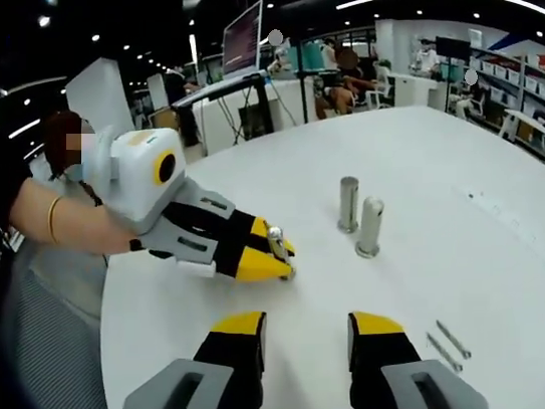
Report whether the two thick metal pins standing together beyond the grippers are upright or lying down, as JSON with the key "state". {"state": "upright"}
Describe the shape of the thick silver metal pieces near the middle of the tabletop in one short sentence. They are cylindrical.
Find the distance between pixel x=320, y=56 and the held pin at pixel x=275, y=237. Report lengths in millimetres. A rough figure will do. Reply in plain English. The 3D distance between pixel x=320, y=56 and the held pin at pixel x=275, y=237 comes to 1764 mm.
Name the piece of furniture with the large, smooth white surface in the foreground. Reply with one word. Table
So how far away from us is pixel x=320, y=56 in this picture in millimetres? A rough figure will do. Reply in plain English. The distance from the camera to pixel x=320, y=56 is 1387 mm.
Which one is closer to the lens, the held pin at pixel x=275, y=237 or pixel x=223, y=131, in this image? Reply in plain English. Of the held pin at pixel x=275, y=237 and pixel x=223, y=131, nearest the camera position is the held pin at pixel x=275, y=237.
